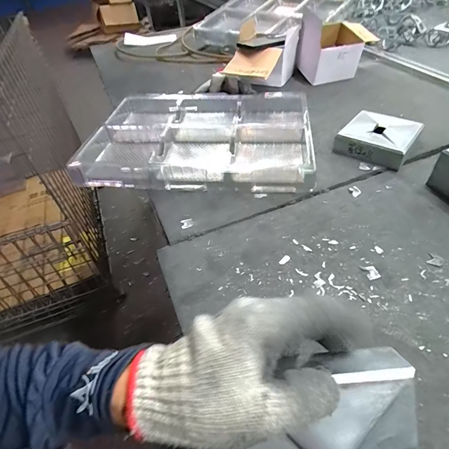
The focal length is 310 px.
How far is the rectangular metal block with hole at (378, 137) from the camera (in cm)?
62.6
